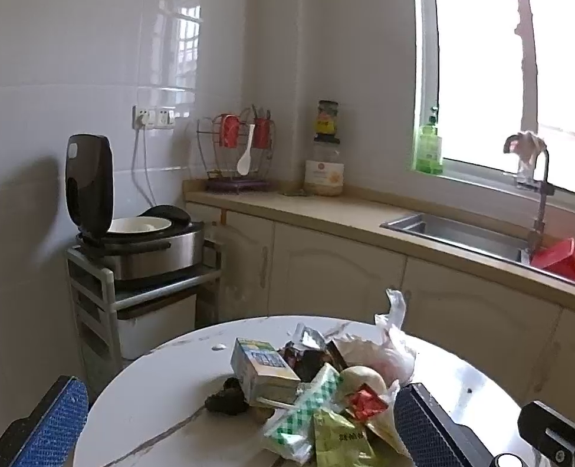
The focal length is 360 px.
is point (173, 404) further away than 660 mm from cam Nope.
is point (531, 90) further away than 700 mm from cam Yep.
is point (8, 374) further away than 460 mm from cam Yep.
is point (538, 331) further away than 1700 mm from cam Nope.
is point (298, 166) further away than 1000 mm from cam Yep.
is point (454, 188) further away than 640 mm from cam Yep.
